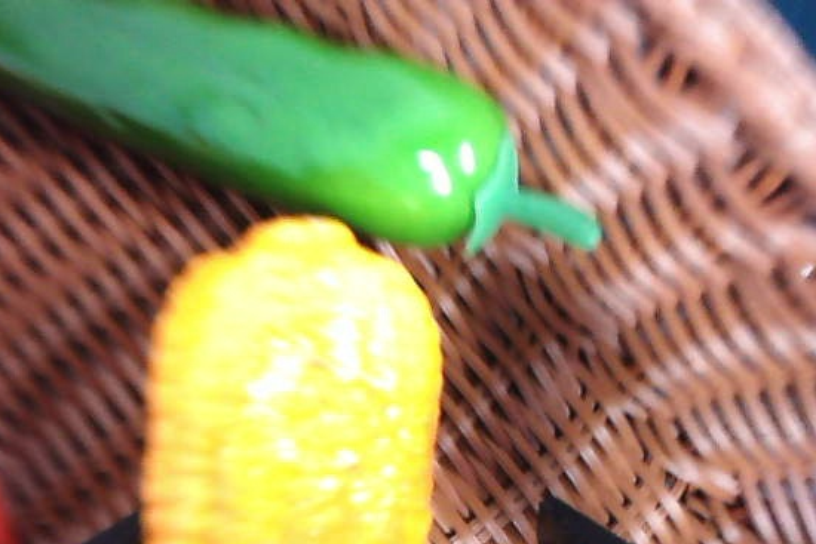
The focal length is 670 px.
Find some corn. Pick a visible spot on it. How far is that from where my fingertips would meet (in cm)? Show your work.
Where the fingertips would meet: pixel (359, 518), depth ≈ 12.3 cm
Corn: pixel (291, 475), depth ≈ 9.2 cm
Forward = object depth - fingertip depth = 9.2 - 12.3 = -3.1 cm
Right of the fingertips ≈ -1.0 cm
Down from the fingertips ≈ -1.3 cm
Straight-line distance = √(forward² + right² + down²) = √((-3.1)² + (-1.0)² + (-1.3)²) = 3.5 cm
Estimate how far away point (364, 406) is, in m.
0.10
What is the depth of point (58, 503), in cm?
14.6
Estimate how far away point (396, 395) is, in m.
0.10
